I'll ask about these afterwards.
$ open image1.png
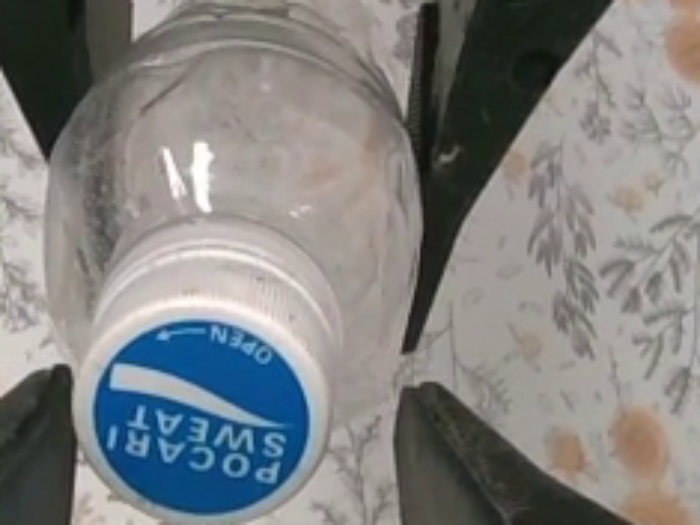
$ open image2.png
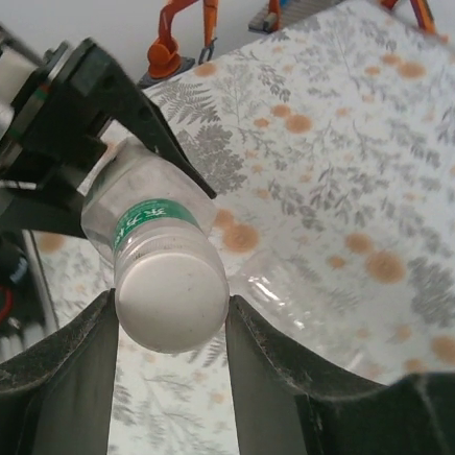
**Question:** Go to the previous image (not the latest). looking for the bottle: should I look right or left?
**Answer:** left

